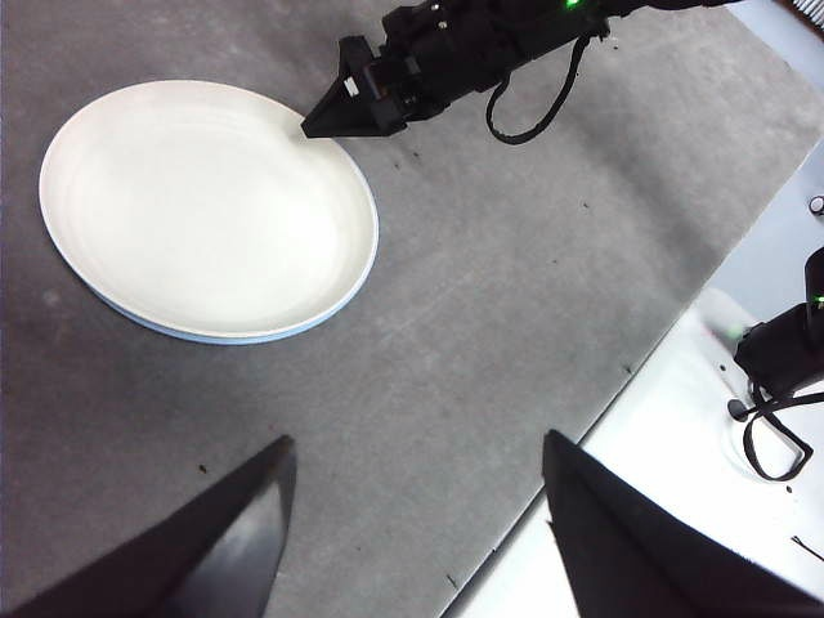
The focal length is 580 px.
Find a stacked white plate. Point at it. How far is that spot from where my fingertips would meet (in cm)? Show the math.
Where the fingertips would meet: pixel (426, 450), depth ≈ 12.3 cm
Stacked white plate: pixel (207, 207), depth ≈ 40.0 cm
Forward = object depth - fingertip depth = 40.0 - 12.3 = 27.7 cm
Right of the fingertips ≈ -14.7 cm
Down from the fingertips ≈ -9.9 cm
Straight-line distance = sqrt(forward^2 + right^2 + down^2) = sqrt(27.7^2 + (-14.7)^2 + (-9.9)^2) = 32.9 cm
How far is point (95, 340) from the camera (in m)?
0.342
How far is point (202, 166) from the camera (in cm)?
41.2
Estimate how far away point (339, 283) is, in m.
0.401
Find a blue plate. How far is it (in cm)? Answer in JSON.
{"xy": [169, 330], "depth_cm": 34.8}
